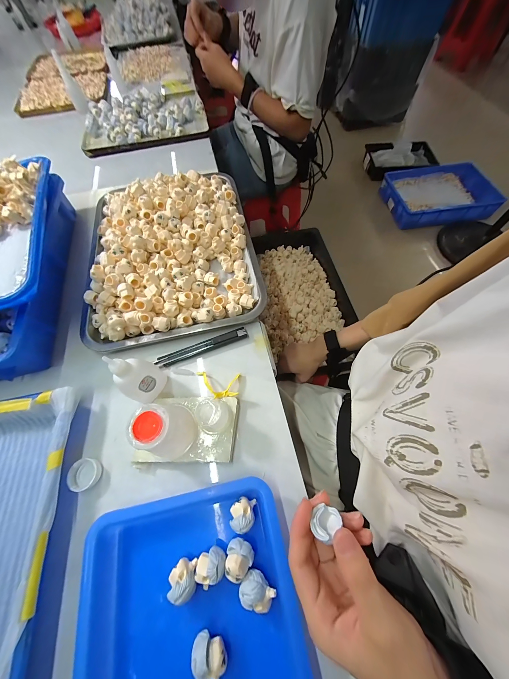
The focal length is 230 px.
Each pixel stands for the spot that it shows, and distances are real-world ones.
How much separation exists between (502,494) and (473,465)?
0.056ft

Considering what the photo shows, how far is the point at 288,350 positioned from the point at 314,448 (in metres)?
0.199

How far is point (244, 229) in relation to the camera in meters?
0.384

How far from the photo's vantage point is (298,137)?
0.697 meters

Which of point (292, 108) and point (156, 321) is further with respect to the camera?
point (292, 108)

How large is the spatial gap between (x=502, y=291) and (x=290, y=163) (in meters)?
0.866

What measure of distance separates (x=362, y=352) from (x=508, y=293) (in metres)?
0.197

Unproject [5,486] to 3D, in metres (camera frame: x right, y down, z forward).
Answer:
(-0.278, 0.164, 0.258)

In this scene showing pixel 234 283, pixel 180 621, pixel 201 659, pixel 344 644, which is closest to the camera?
pixel 344 644

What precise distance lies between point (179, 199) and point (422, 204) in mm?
1656

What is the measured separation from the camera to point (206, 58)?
610 mm

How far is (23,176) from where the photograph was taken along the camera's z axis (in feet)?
1.119

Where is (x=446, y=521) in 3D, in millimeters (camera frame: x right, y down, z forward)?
(142, 134, 171)

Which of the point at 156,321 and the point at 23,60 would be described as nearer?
the point at 156,321

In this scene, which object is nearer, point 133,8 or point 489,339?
point 489,339

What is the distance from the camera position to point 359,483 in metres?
0.238

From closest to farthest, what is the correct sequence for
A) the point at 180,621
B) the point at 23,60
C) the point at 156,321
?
the point at 180,621 < the point at 156,321 < the point at 23,60

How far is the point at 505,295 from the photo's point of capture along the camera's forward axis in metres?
0.167

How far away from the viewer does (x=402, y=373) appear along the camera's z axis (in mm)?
249

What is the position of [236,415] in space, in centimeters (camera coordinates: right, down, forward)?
(-2.1, 8.9, 27.0)

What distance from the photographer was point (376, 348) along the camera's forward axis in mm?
341

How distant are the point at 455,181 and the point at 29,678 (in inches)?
91.67

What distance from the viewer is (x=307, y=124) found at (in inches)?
25.55
